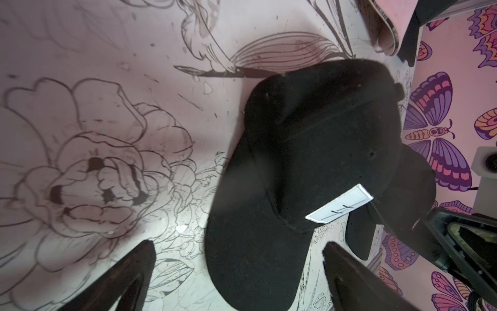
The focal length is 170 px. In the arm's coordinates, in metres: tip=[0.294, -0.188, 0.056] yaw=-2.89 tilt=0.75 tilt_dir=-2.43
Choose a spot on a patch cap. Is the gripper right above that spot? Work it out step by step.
Patch cap: at (309, 151)
Spot straight below the gripper: (200, 216)
Gap right in the picture ≈ 0.067 m
Gap up in the picture ≈ 0.044 m
Picture right, in the arm's axes = (cos(yaw), sin(yaw)) = (cos(-2.89), sin(-2.89)) = (-0.969, -0.249)
Picture up, in the arm's axes = (-sin(yaw), cos(yaw)) = (0.249, -0.969)
Move = gap right × picture right + gap up × picture up = 0.067 × (-0.969, -0.249) + 0.044 × (0.249, -0.969) = (-0.054, -0.059) m
Target = tip + move = (0.294, -0.188) + (-0.054, -0.059) = (0.240, -0.247) m
Distance to move = √((-0.054)² + (-0.059)²) = 0.080 m
Lined up (within 0.02 m)? 0.080 ≥ 0.02, so no
